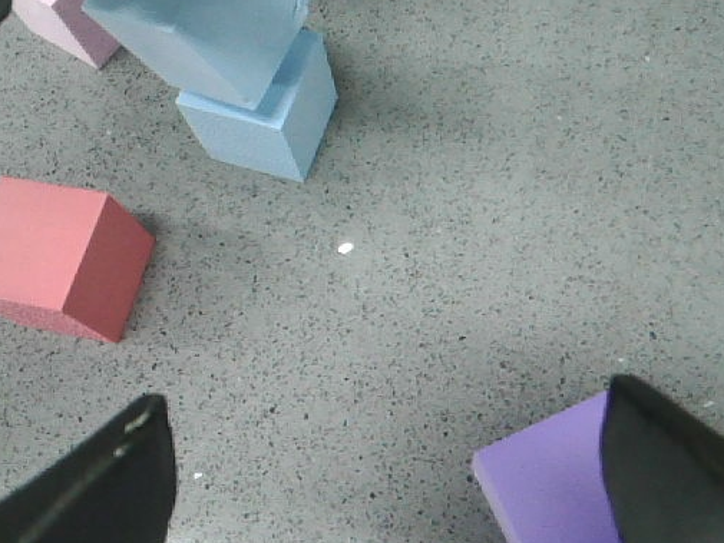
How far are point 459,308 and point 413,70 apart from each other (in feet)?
0.51

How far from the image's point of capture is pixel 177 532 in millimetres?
347

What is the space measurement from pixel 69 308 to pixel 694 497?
12.01 inches

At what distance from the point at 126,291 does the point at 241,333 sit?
6.5cm

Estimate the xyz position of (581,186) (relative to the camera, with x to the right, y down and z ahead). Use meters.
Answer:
(0.122, -0.047, 0.387)

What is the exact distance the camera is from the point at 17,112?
0.45 metres

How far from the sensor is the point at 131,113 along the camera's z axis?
437 mm

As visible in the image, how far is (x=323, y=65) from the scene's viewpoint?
38.4cm

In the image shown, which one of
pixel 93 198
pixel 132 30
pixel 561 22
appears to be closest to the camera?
pixel 132 30

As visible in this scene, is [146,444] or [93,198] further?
[93,198]

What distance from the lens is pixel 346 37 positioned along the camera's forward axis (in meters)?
0.44

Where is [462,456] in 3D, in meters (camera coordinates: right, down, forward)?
(0.049, 0.089, 0.344)

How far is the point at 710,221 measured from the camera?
0.37 meters

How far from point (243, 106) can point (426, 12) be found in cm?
16.6

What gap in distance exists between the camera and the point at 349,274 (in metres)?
0.38

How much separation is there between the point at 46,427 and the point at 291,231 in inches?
6.34

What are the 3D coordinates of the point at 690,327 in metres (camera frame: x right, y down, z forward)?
(0.165, 0.028, 0.354)

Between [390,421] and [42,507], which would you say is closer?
[42,507]

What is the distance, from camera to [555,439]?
0.28 m

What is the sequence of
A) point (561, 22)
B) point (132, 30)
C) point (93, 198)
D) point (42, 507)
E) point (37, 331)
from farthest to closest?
point (561, 22)
point (37, 331)
point (93, 198)
point (132, 30)
point (42, 507)

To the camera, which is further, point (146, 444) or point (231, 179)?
point (231, 179)

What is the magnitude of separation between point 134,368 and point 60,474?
30.2 centimetres

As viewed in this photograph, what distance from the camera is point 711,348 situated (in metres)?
0.35
